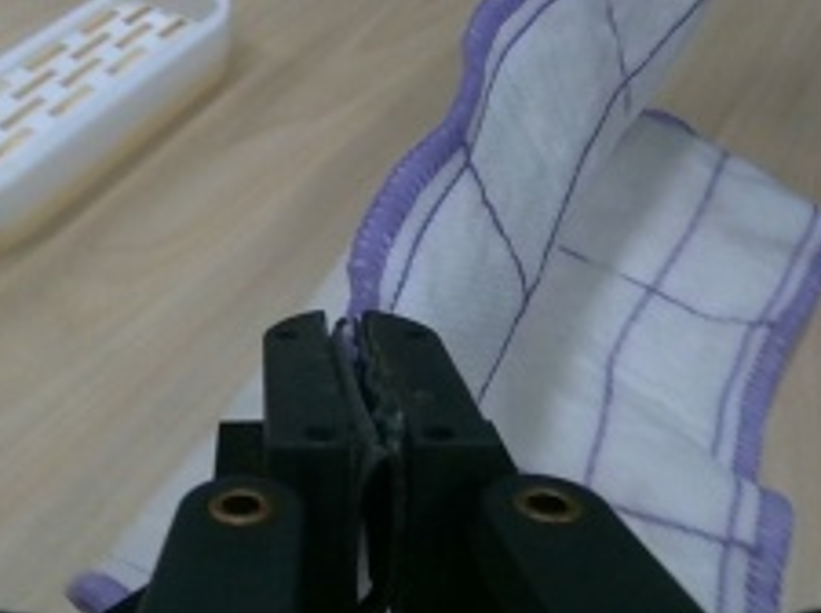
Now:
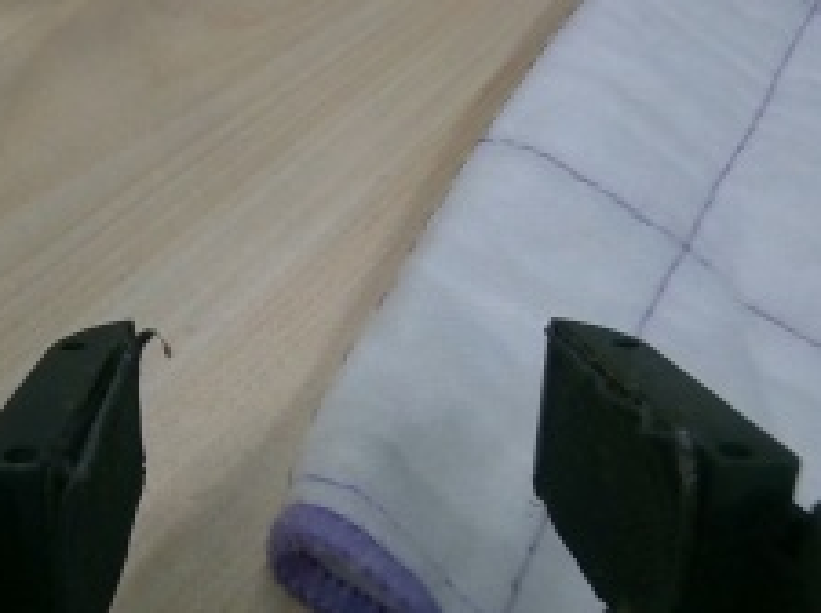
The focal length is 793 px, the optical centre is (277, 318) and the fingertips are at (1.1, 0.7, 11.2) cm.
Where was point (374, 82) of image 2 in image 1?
[229, 313]
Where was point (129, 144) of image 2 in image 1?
[50, 380]
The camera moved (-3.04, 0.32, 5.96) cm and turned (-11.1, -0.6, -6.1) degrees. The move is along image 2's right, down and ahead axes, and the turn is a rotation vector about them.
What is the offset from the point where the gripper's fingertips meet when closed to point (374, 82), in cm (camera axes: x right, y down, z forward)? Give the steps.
In image 1: (229, 313)
Lens distortion: small
With the camera's turn undone = (229, 313) rotated by (11.1, 0.6, 6.1) degrees = (246, 153)
Parallax in x = 246 − 374 = -128 px
Pixels from centre = 246 − 277 = -31 px
Depth = (focal length × move right − pixels from centre × move ahead) / parallax = (793 × (-3.04) − (-31) × 5.96) / (-128) = (-2410.72 − (-184.76)) / (-128) = -2225.96 / (-128) = 17.4 cm
Right of the camera = (x − centre x) × depth / focal length = (374 − 277) × 17.4 / 793 = 2.1 cm
Down from the camera = (y − centre y) × depth / focal length = (82 − 318) × 17.4 / 793 = -5.2 cm
Offset = (right, down, depth) − fingertips = (2.1, -5.2, 17.4) − (1.1, 0.7, 11.2) = (1.0, -5.9, 6.2) cm
Between the fingers? no
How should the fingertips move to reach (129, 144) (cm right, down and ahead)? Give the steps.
In image 1: (50, 380)
Lens distortion: small
With the camera's turn undone = (50, 380) rotated by (11.1, 0.6, 6.1) degrees = (60, 202)
Parallax in x = 60 − 129 = -69 px
Pixels from centre = 60 − 277 = -217 px
Depth = (focal length × move right − pixels from centre × move ahead) / parallax = (793 × (-3.04) − (-217) × 5.96) / (-69) = (-2410.72 − (-1293.32)) / (-69) = -1117.4 / (-69) = 16.2 cm
Right of the camera = (x − centre x) × depth / focal length = (129 − 277) × 16.2 / 793 = -3.0 cm
Down from the camera = (y − centre y) × depth / focal length = (144 − 318) × 16.2 / 793 = -3.6 cm
Offset = (right, down, depth) − fingertips = (-3.0, -3.6, 16.2) − (1.1, 0.7, 11.2) = (-4.1, -4.3, 5.0) cm
Between the fingers? no
